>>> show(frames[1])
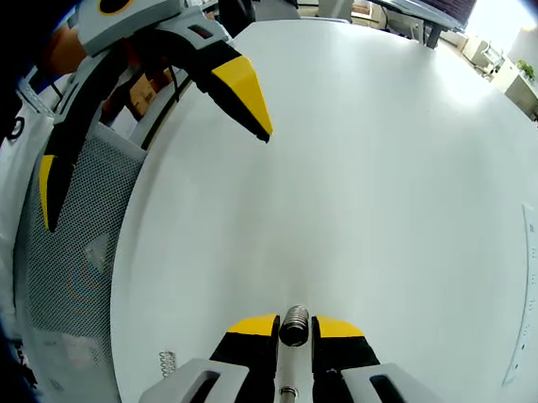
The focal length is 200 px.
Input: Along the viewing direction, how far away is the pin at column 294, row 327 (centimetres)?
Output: About 8.6 cm.
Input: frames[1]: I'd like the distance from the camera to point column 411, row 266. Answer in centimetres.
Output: About 13.2 cm.
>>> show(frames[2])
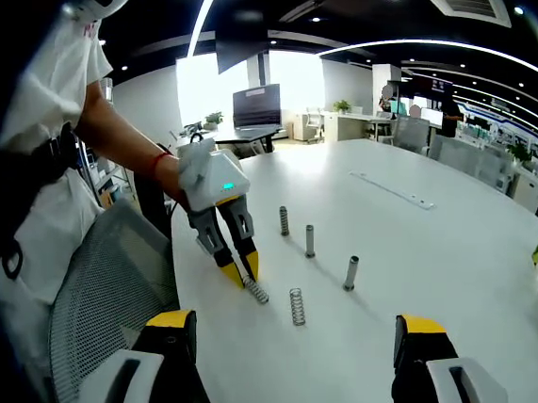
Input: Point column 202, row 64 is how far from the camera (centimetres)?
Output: About 339.1 cm.
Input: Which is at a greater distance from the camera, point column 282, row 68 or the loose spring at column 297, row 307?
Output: Point column 282, row 68.
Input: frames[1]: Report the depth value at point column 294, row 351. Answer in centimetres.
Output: About 12.5 cm.
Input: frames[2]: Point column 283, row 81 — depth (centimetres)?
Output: About 420.1 cm.
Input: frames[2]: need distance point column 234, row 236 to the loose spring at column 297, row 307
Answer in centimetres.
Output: About 13.2 cm.
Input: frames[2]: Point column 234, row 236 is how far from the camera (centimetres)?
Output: About 27.8 cm.
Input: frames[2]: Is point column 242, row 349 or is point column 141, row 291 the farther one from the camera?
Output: Point column 141, row 291.
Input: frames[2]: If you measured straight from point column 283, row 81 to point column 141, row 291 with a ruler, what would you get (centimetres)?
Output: About 501.8 cm.
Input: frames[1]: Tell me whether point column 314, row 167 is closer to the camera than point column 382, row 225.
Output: No.
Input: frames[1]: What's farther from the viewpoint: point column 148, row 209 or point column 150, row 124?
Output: Point column 150, row 124.
